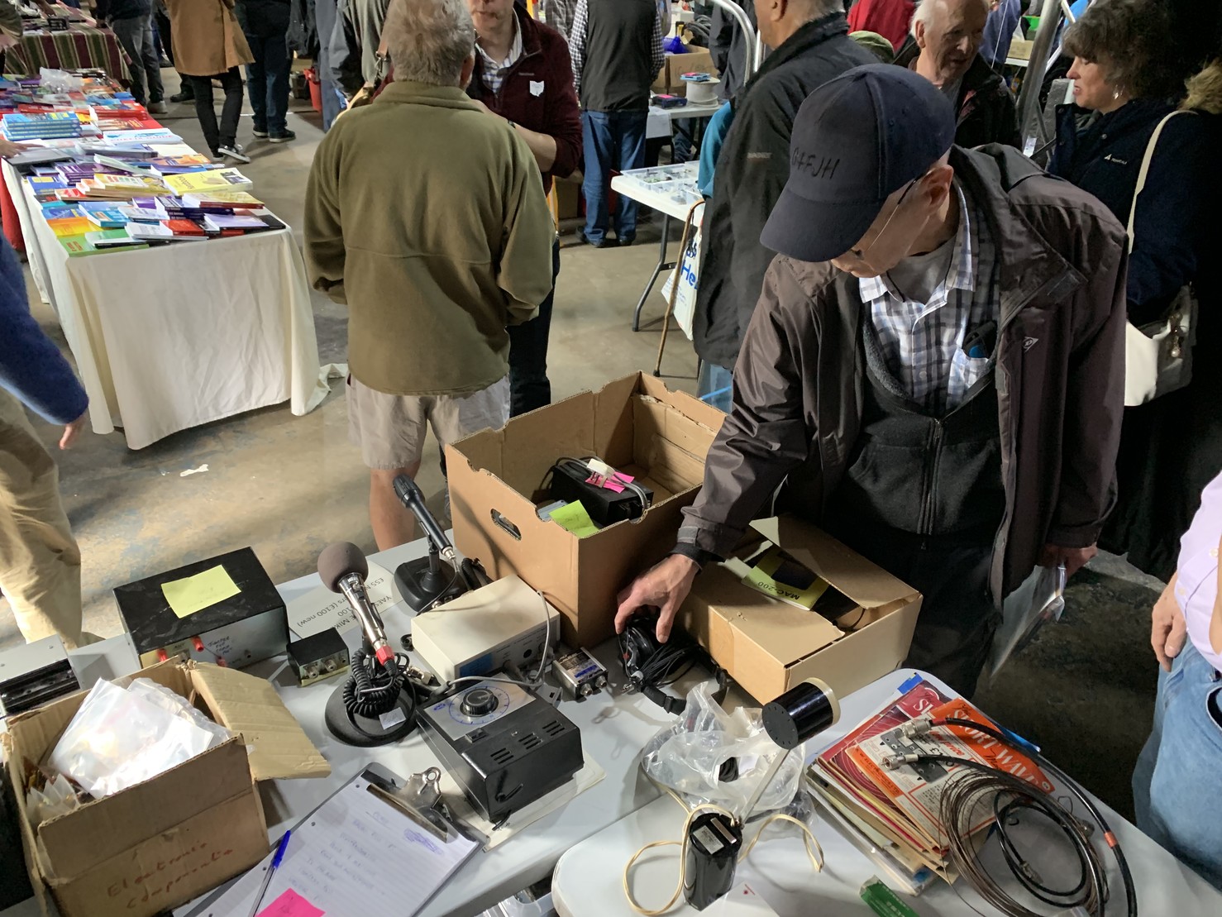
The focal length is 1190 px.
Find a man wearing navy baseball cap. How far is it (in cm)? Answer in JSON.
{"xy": [919, 368], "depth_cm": 168.0}
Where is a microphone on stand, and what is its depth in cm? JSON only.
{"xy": [369, 664], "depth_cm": 160.5}
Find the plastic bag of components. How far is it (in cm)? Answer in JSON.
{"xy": [131, 735], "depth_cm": 138.7}
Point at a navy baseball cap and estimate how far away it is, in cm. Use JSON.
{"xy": [856, 157], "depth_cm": 144.7}
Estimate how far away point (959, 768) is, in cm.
148.5
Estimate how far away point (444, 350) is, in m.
2.35
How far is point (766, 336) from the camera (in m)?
1.73
